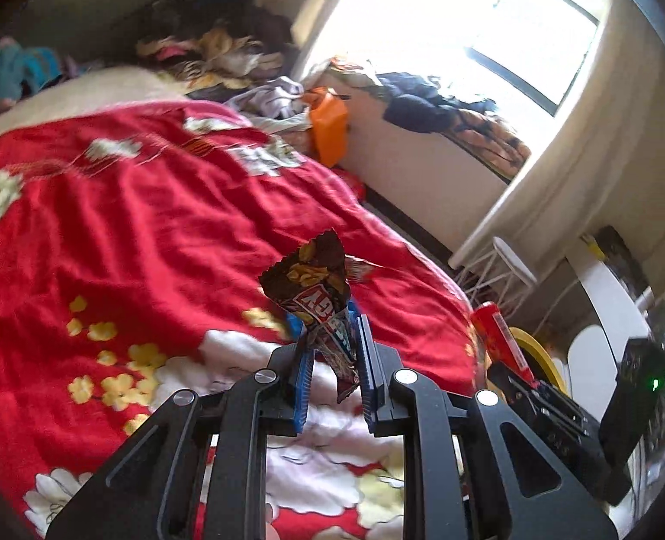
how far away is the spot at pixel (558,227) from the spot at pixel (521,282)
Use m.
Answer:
About 0.402 m, straight-line.
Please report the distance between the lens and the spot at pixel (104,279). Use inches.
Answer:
Roughly 5.8 in.
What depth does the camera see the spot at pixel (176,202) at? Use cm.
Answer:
24.9 cm, roughly.
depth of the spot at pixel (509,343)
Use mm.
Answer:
About 179 mm from the camera.
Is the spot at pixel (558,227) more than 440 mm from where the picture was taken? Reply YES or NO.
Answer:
YES
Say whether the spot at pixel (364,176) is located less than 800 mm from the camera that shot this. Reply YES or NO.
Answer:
NO
